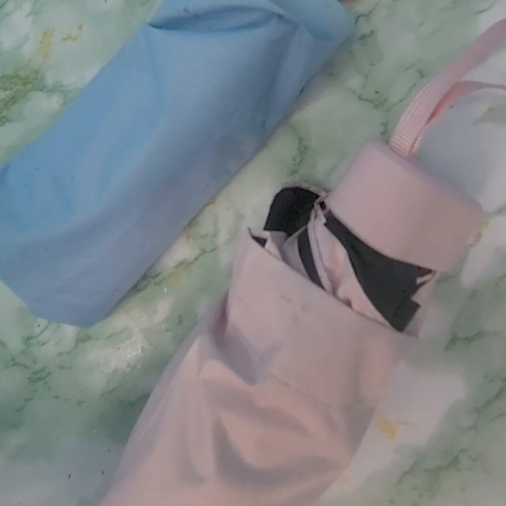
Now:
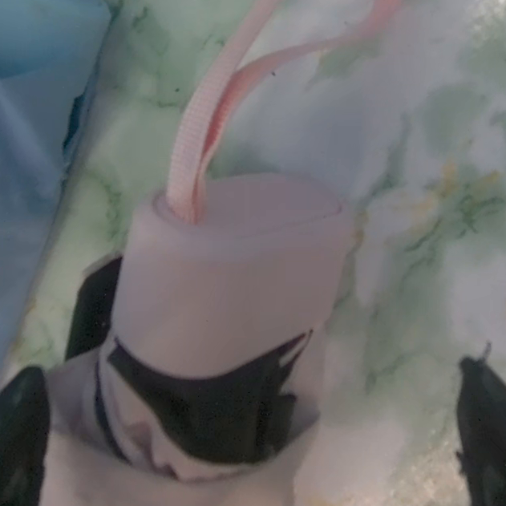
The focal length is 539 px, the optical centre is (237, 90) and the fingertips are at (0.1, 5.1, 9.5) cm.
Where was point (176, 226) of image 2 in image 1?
[398, 157]
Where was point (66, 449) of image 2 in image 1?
[279, 269]
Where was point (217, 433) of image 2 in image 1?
[379, 294]
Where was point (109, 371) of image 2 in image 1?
[322, 232]
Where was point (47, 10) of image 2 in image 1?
[329, 8]
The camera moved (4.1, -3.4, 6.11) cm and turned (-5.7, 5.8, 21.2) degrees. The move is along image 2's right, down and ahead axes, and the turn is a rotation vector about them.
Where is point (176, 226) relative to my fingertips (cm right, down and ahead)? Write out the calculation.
Same point in image 1: (398, 157)
Lens distortion: small
With the camera's turn undone = (398, 157) rotated by (5.7, -5.8, -21.2) degrees = (344, 52)
Parallax in y = 52 - 226 = -174 px
Pixels from centre = 52 - 90 = -38 px
Depth = (focal length * move down - pixels from centre * move ahead) / parallax = (539 * (-3.4) - (-38) * 6.11) / (-174) = (-1832.6 - (-232.18)) / (-174) = -1600.42 / (-174) = 9.2 cm
Right of the camera = (x - centre x) * depth / focal length = (176 - 237) * 9.2 / 539 = -1.0 cm
Down from the camera = (y - centre y) * depth / focal length = (226 - 90) * 9.2 / 539 = 2.3 cm
Offset = (right, down, depth) - fingertips = (-1.0, 2.3, 9.2) - (0.1, 5.1, 9.5) = (-1.1, -2.8, -0.3) cm
Between the fingers? no
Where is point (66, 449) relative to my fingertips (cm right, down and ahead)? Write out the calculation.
Same point in image 1: (279, 269)
Lens distortion: small
With the camera's turn undone = (279, 269) rotated by (5.7, -5.8, -21.2) degrees = (275, 195)
Parallax in y = 195 - 449 = -254 px
Pixels from centre = 195 - 90 = 105 px
Depth = (focal length * move down - pixels from centre * move ahead) / parallax = (539 * (-3.4) - 105 * 6.11) / (-254) = (-1832.6 - 641.55) / (-254) = -2474.15 / (-254) = 9.7 cm
Right of the camera: about -3.1 cm
Down from the camera: about 6.1 cm
Offset = (right, down, depth) - fingertips = (-3.1, 6.1, 9.7) - (0.1, 5.1, 9.5) = (-3.2, 1.0, 0.2) cm
Between the fingers? maybe
